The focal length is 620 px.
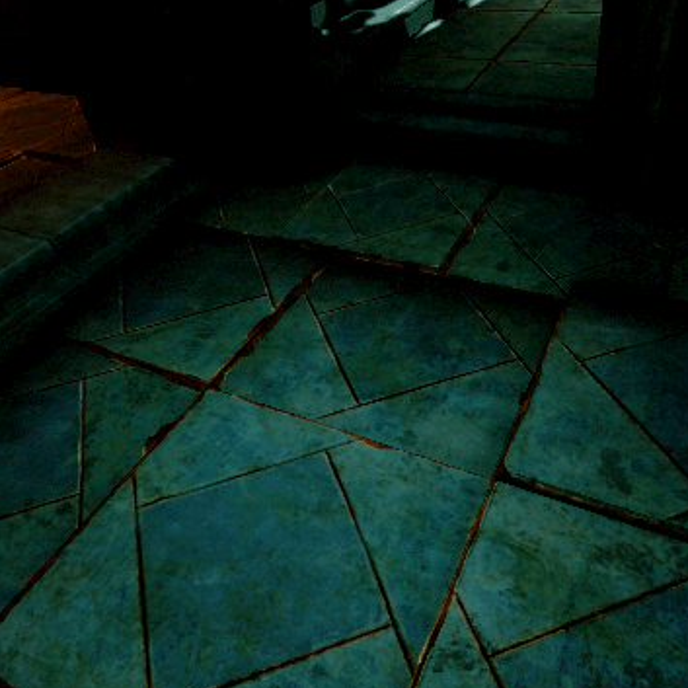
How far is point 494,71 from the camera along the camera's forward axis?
3589mm

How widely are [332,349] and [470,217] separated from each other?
90cm

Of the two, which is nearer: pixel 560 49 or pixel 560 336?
pixel 560 336

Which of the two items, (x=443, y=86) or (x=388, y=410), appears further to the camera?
(x=443, y=86)

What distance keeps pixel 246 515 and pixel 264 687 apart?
431 mm

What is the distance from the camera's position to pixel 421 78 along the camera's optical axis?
3.64 meters

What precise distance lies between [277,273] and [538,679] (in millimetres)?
1723

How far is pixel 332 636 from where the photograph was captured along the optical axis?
1.50 metres

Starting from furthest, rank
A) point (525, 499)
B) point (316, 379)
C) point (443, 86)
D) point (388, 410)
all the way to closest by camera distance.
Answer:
point (443, 86) → point (316, 379) → point (388, 410) → point (525, 499)

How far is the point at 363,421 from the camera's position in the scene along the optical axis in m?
1.97

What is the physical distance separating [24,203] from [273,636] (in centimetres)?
229

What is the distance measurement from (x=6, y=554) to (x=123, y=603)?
0.43 meters

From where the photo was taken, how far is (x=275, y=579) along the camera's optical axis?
162cm

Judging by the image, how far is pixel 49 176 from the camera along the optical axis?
341 cm

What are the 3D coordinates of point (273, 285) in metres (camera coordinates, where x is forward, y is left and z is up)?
(2.52, 0.27, 0.25)

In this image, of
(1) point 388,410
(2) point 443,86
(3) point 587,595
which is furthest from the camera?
(2) point 443,86

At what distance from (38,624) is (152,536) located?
0.30 metres

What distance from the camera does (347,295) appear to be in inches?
96.3

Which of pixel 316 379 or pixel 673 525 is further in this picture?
pixel 316 379

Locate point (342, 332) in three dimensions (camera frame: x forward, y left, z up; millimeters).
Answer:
(2292, -2, 53)

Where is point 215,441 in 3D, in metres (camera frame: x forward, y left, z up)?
(1.98, 0.38, -0.28)

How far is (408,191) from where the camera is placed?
9.36ft

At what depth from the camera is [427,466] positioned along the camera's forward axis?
1780 millimetres
